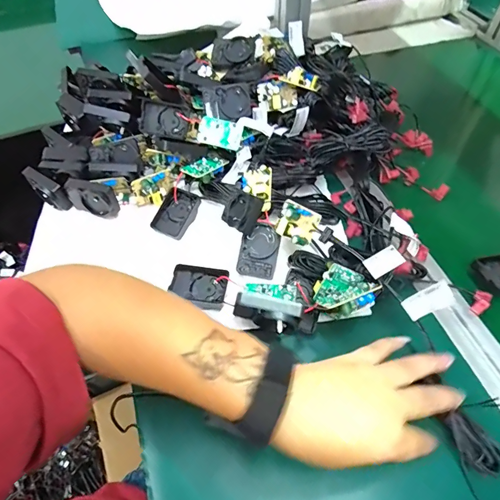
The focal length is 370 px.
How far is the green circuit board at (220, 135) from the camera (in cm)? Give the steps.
Endpoints: (198, 128), (241, 138)
True span ≈ 5.5 cm
Span in the image = √((241 − 198)² + (138 − 128)²) = 44 px
Depth = focal length × true span / span in the image = 370 × 5.5 / 44 = 46.2 cm
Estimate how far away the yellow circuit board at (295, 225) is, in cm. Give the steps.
Endpoints: (280, 211), (318, 230)
True span ≈ 4.1 cm
Span in the image = √((318 − 280)² + (230 − 211)²) = 42 px
Depth = focal length × true span / span in the image = 370 × 4.1 / 42 = 36.1 cm
